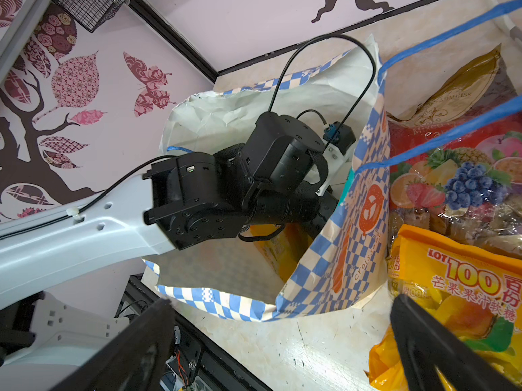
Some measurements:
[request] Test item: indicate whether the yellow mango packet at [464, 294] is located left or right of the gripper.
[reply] right
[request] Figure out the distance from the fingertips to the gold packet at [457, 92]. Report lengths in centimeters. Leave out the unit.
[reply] 36.8
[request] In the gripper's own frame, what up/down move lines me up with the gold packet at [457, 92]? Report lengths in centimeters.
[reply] 4.6 up
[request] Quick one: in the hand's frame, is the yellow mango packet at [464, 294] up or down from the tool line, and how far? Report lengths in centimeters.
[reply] 9.3 down
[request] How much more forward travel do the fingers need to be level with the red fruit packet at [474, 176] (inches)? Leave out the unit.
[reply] 6.8
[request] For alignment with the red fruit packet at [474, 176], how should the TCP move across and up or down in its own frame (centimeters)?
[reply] 22.9 right / 2.9 down
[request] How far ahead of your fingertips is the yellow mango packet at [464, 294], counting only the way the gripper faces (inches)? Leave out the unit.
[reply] 3.0
